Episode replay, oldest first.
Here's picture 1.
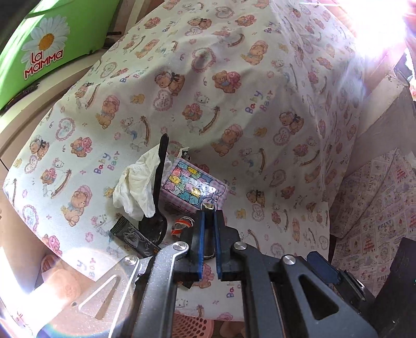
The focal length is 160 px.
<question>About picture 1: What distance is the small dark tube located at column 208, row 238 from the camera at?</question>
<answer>approx. 121 millimetres</answer>
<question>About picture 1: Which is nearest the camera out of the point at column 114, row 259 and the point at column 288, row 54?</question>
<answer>the point at column 114, row 259</answer>
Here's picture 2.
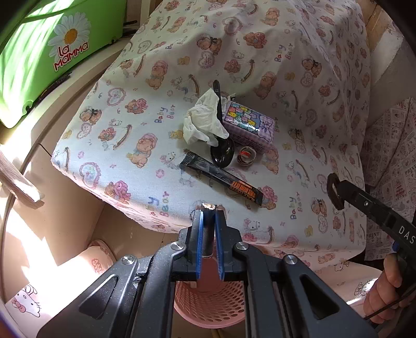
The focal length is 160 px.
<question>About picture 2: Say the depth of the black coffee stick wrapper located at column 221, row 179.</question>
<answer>approx. 170 millimetres</answer>
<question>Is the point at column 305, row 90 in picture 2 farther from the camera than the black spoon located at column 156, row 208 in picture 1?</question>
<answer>yes</answer>
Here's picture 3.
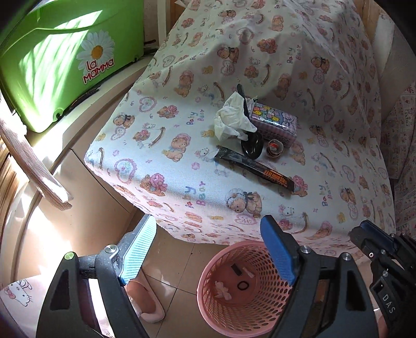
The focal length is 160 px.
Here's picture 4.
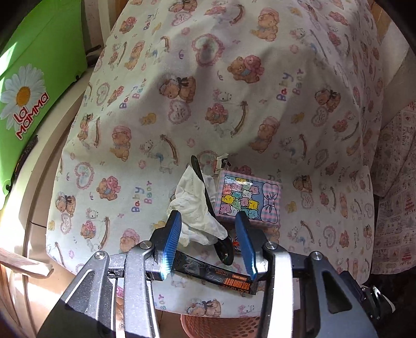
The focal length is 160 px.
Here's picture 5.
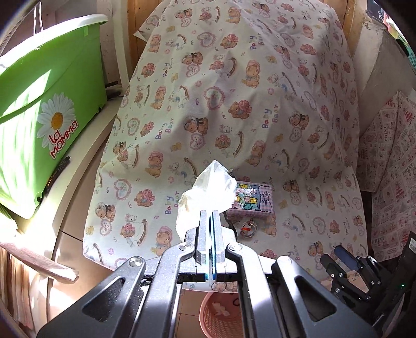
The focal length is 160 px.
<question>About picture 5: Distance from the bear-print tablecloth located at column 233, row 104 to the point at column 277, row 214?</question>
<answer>approx. 193 millimetres</answer>
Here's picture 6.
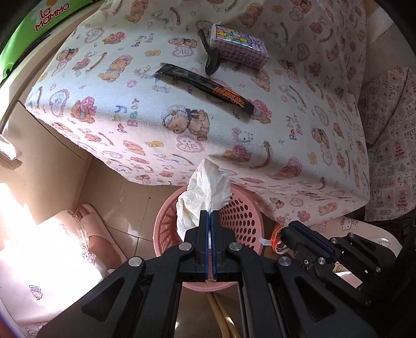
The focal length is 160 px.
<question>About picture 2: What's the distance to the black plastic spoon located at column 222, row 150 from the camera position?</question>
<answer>approx. 180 millimetres</answer>
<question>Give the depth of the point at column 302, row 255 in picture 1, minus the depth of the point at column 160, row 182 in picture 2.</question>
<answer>62 millimetres</answer>
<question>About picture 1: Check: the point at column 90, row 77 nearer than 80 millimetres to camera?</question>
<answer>no</answer>
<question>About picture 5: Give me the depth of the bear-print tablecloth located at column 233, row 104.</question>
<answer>approx. 215 millimetres</answer>
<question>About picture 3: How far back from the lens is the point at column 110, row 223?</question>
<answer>approx. 403 millimetres</answer>
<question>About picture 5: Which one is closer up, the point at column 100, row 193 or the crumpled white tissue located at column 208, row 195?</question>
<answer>the crumpled white tissue located at column 208, row 195</answer>
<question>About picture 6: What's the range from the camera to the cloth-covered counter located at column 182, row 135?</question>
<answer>approx. 123 millimetres</answer>
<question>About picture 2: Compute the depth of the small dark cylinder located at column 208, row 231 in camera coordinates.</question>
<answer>approx. 118 millimetres</answer>
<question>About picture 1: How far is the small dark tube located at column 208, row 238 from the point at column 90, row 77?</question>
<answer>approx. 311 millimetres</answer>
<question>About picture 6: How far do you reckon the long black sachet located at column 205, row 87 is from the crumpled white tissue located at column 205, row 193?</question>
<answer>approx. 94 millimetres</answer>
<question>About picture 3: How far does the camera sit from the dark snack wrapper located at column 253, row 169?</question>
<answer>approx. 173 millimetres</answer>
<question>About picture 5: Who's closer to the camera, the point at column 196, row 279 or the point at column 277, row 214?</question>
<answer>the point at column 196, row 279</answer>
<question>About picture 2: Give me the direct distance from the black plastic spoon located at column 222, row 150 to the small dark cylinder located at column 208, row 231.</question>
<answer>approx. 95 millimetres</answer>
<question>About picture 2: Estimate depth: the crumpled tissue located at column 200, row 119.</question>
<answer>approx. 183 millimetres</answer>
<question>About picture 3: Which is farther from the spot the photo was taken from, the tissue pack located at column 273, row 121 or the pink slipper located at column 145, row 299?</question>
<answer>the pink slipper</answer>
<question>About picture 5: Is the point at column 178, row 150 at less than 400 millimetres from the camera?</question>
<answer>yes</answer>
